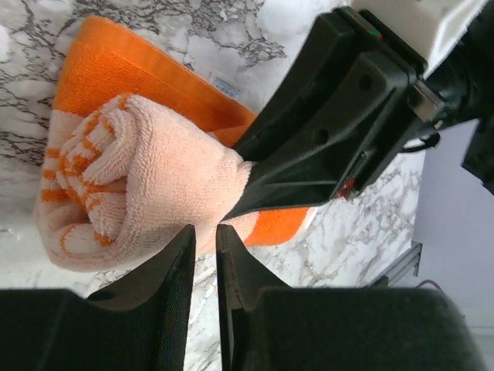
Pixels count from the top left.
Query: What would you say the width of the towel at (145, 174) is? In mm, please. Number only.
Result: 105
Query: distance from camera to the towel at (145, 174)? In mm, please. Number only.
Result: 130
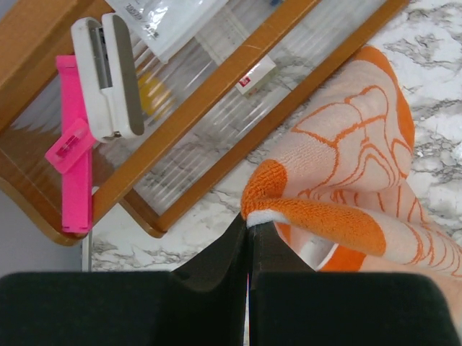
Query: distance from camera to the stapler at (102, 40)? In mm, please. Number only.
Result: 261
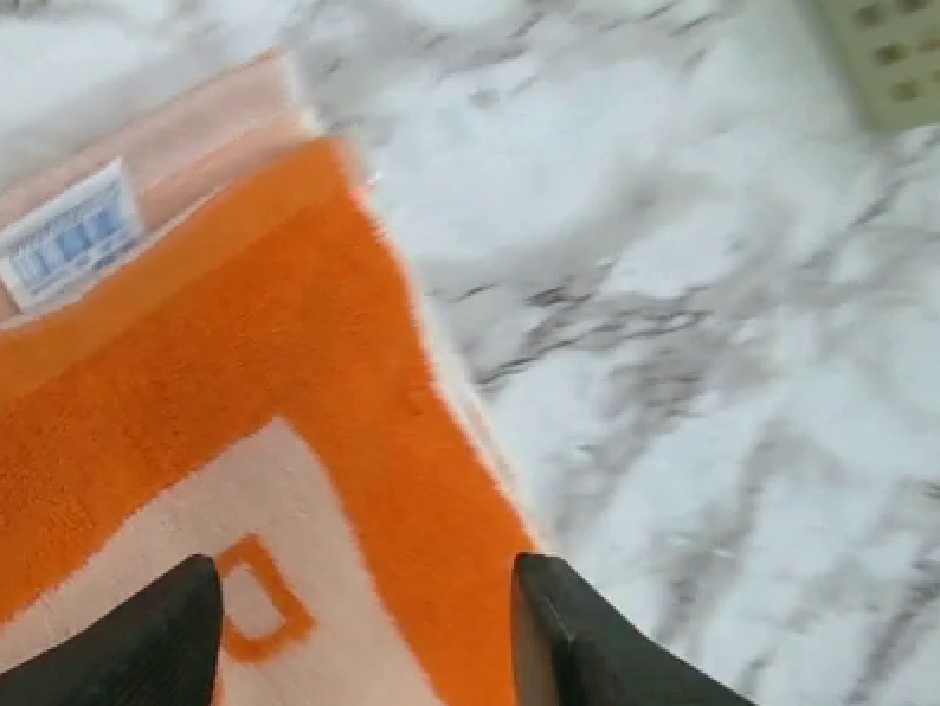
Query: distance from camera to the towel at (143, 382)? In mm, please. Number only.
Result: 221
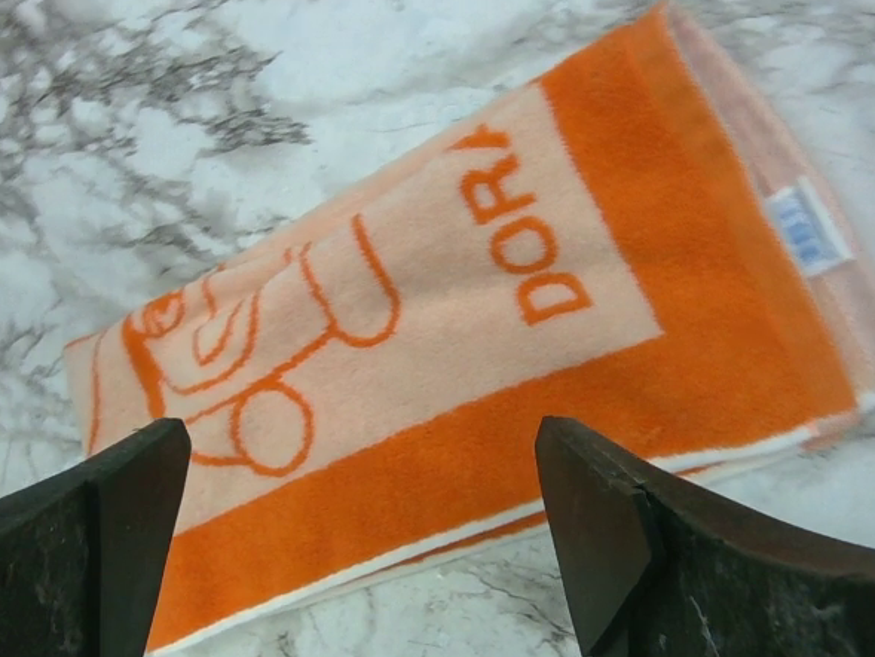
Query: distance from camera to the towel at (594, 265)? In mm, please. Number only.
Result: 255
